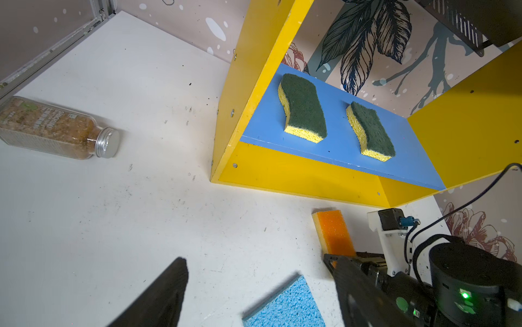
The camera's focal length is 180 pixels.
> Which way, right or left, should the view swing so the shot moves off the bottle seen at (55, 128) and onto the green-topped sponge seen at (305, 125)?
Right.
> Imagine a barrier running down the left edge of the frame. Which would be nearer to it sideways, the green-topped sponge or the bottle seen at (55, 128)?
The bottle.
